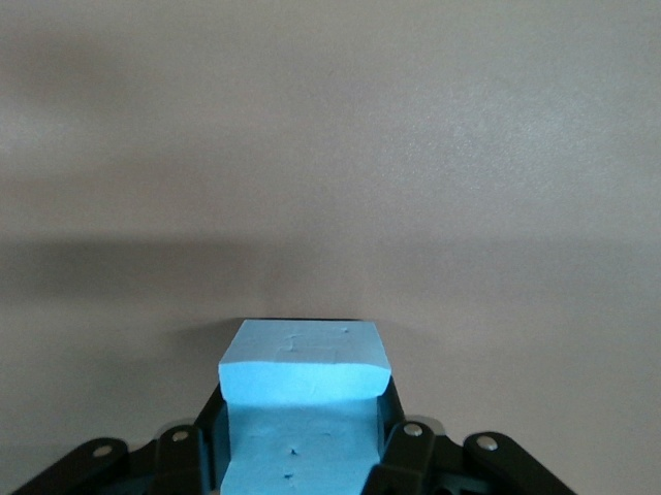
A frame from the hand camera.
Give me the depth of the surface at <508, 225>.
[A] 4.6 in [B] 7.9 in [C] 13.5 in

[B]

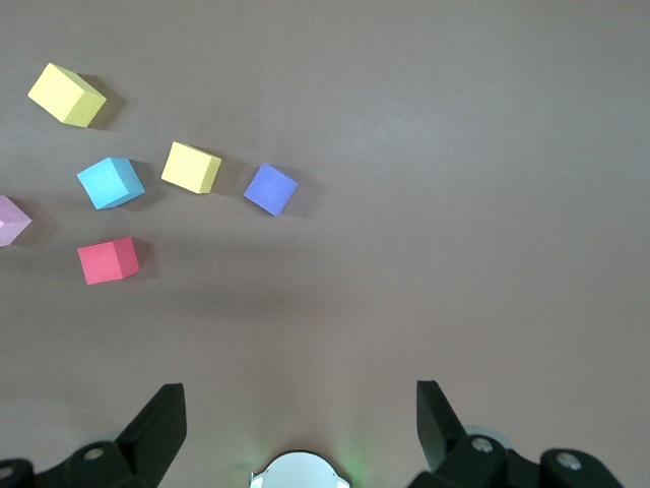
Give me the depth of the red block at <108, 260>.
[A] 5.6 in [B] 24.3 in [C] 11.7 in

[B]

